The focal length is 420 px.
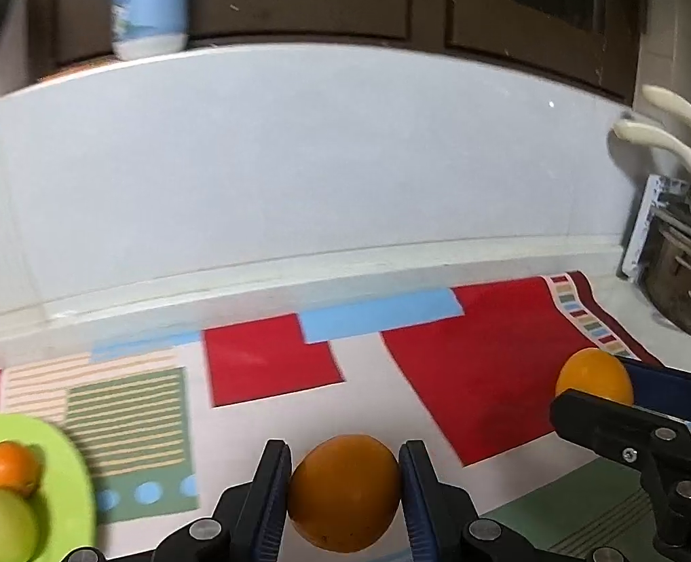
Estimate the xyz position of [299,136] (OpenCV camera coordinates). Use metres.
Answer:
(-0.037, -0.119, 0.328)

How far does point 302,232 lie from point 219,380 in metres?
0.147

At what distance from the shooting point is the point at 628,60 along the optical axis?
0.463 metres

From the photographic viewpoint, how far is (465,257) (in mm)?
430

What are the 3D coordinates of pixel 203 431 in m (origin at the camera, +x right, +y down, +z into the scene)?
(-0.101, 0.103, 0.269)

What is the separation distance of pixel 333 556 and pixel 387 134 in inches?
12.79

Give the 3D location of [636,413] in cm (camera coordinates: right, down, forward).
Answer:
(9.5, 3.9, 10.6)

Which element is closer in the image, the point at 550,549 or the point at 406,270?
the point at 550,549

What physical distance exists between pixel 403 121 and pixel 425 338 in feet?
0.643

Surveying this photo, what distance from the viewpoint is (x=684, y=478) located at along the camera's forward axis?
73 millimetres

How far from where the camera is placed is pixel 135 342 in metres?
0.333

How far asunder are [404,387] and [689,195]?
53.0 cm

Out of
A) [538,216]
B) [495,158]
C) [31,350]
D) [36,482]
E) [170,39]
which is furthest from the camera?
[538,216]

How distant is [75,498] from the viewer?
18.8 centimetres

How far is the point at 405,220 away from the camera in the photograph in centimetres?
40.0

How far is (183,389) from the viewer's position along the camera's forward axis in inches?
11.83

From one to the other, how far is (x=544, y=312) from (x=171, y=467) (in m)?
0.387

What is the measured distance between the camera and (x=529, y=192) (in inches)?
17.12

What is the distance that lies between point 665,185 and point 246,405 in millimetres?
599

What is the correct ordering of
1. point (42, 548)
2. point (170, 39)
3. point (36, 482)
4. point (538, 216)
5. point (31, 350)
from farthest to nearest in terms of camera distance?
1. point (538, 216)
2. point (31, 350)
3. point (170, 39)
4. point (36, 482)
5. point (42, 548)

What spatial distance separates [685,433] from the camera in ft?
0.284

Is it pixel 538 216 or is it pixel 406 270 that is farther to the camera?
pixel 538 216

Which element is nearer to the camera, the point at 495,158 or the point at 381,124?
the point at 381,124
